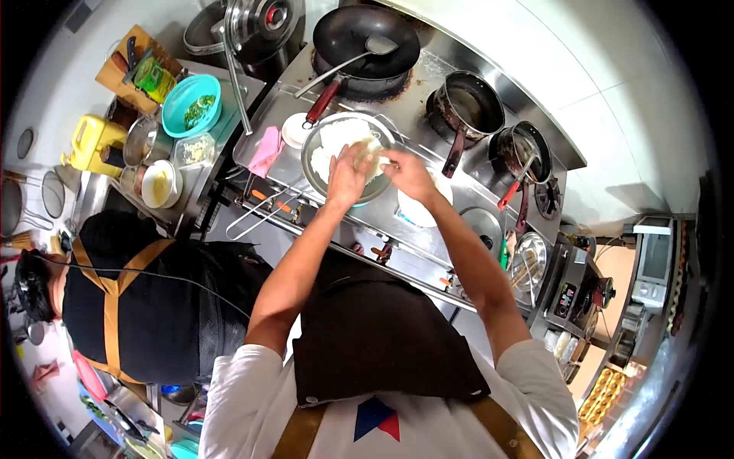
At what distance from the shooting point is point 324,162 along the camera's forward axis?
606mm

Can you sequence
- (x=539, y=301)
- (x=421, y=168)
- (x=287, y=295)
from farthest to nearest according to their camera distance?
(x=539, y=301) → (x=421, y=168) → (x=287, y=295)

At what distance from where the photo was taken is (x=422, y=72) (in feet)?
2.228

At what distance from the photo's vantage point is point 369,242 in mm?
1400

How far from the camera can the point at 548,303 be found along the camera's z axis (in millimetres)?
783

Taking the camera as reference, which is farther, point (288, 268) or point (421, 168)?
point (421, 168)

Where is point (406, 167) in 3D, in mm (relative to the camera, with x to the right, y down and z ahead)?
(92, -119, 420)

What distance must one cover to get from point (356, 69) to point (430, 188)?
1.793 feet

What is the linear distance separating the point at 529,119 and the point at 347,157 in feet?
2.905

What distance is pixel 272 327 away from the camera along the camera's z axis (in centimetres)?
32.5

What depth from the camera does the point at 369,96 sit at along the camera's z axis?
0.643 metres

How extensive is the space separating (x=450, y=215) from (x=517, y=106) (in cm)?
80.8

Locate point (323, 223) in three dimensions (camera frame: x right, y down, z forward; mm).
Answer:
(-59, -14, 409)

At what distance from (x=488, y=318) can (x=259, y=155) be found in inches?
27.98

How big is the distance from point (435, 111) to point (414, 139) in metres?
0.120

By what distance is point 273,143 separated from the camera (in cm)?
63.2

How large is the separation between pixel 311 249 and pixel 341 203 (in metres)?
0.098

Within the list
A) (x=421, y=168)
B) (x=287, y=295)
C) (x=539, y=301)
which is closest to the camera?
(x=287, y=295)

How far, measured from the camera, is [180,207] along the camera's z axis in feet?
1.978

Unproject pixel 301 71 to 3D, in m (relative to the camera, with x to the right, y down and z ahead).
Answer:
(-0.179, -0.517, 0.617)

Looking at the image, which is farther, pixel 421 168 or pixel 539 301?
pixel 539 301

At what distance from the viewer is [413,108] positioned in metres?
0.685
